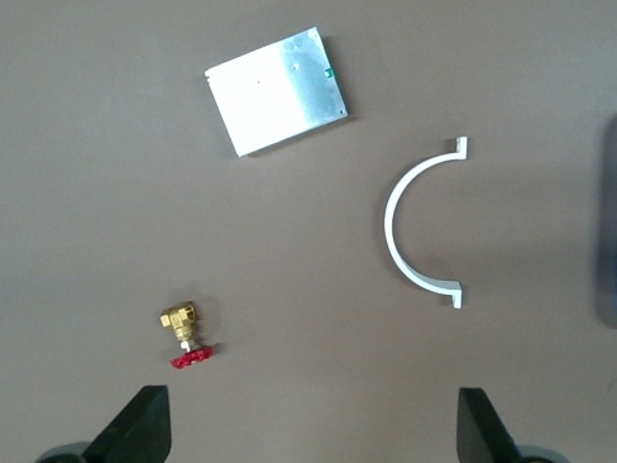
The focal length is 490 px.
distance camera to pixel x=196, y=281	62 cm
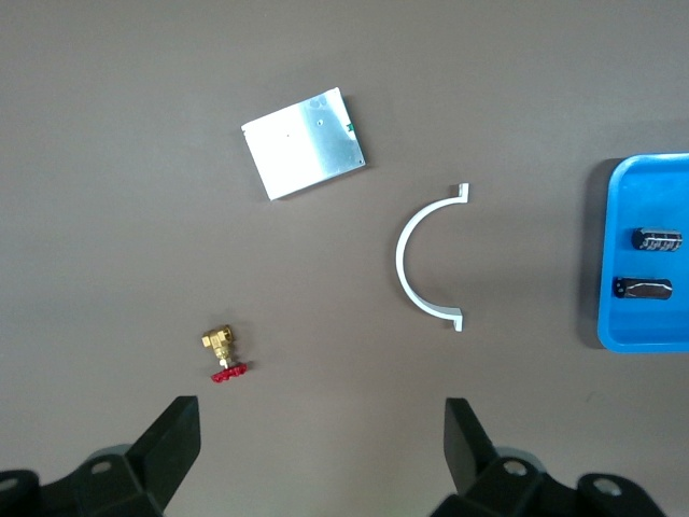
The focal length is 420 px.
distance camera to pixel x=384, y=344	60 cm
